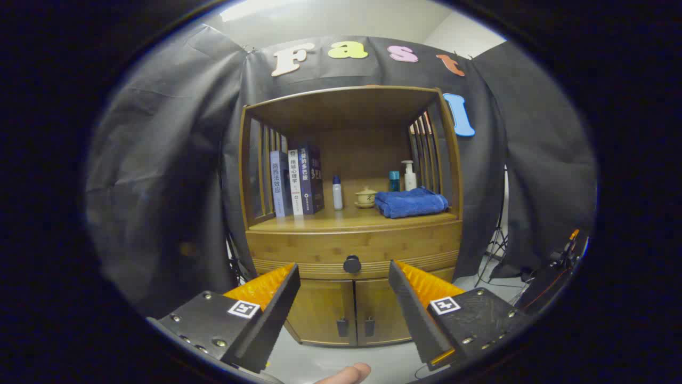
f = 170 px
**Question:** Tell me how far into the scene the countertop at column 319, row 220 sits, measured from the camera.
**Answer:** 48.2 centimeters.

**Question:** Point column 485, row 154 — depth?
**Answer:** 72.6 centimeters.

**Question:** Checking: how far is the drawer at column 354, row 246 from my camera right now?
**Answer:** 37.7 centimeters.

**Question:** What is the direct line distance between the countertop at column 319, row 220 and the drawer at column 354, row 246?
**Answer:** 14.9 centimeters.

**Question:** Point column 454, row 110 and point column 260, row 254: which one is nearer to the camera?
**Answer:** Point column 260, row 254.

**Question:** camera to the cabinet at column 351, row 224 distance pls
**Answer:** 41.6 centimeters.

